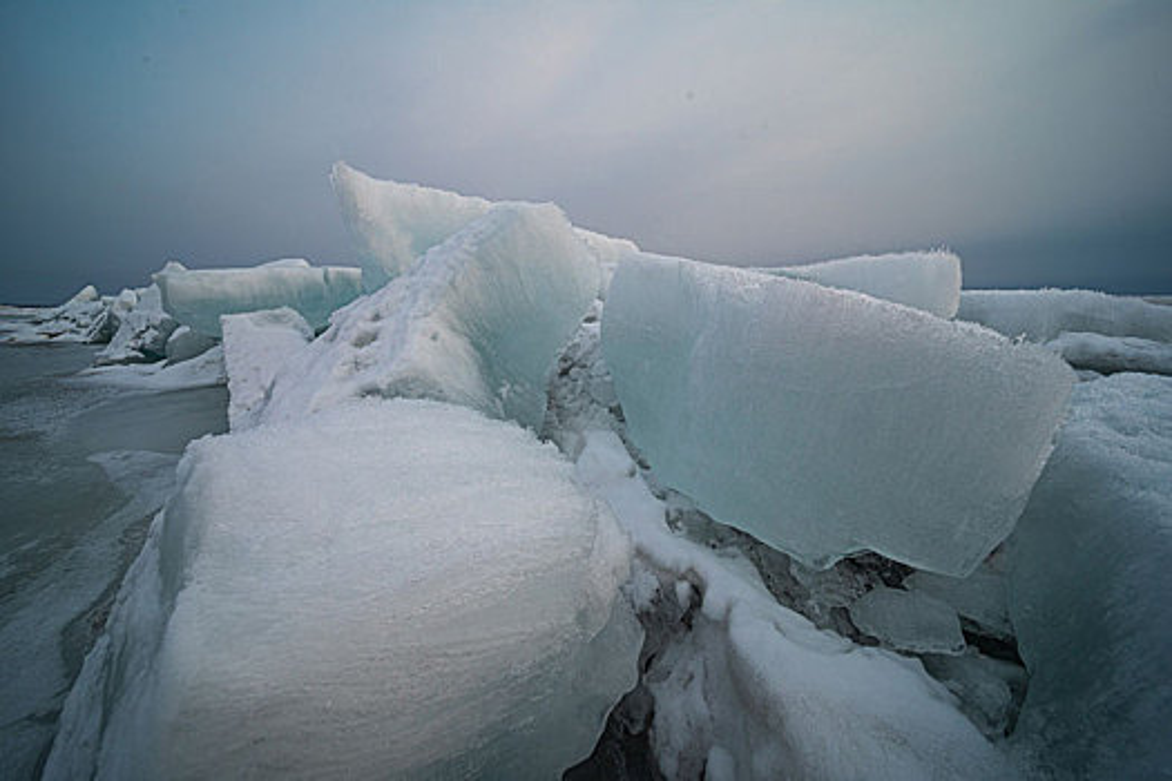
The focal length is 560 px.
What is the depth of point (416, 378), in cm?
179.3
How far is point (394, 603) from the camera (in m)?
0.897
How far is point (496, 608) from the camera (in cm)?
95.9
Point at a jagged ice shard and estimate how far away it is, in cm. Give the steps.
Pixel: (831, 411)
Opposite edges: (603, 340), (1036, 474)
Span in pixels = √((1036 − 603)² + (474 − 340)²) = 453 px
Real span ≈ 105.0 cm
Depth = focal length × real span / span in pixels = 560 × 105.0 / 453 = 129.8 cm
